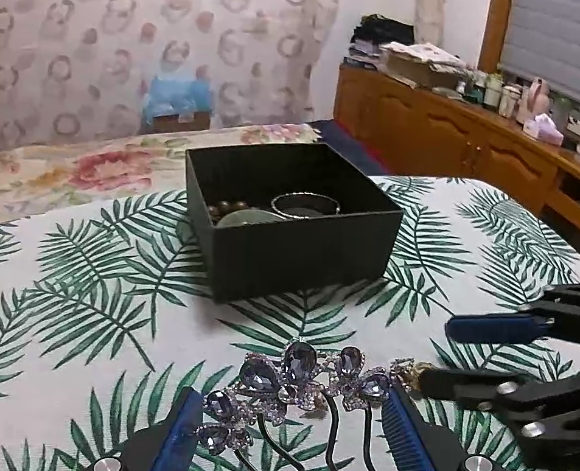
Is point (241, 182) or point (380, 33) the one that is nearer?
point (241, 182)

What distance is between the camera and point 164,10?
1.66 metres

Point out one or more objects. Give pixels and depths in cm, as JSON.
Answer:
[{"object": "hair comb", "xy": [294, 390], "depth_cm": 10.3}, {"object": "cloth", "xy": [63, 305], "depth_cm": 21.3}, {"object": "box", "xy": [294, 226], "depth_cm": 21.6}]

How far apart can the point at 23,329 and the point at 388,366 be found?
23.1cm

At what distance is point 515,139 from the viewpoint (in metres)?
1.23

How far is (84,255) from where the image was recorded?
0.26 m

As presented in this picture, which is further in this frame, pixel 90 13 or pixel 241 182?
pixel 90 13

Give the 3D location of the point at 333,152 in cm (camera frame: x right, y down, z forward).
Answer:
(3.8, -7.4, 32.5)

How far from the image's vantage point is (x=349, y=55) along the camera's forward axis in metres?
2.18

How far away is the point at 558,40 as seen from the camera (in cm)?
130.0

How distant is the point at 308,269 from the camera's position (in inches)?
9.47

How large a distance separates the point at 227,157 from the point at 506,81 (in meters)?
1.99

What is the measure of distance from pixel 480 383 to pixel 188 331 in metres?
0.16

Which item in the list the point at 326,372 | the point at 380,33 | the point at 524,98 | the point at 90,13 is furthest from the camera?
the point at 380,33

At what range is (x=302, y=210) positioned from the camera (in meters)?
0.34

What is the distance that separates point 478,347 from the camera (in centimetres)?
22.1

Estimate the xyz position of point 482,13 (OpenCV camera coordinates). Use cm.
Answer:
(103.0, -128.1, 161.0)

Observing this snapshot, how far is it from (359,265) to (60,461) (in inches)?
8.62
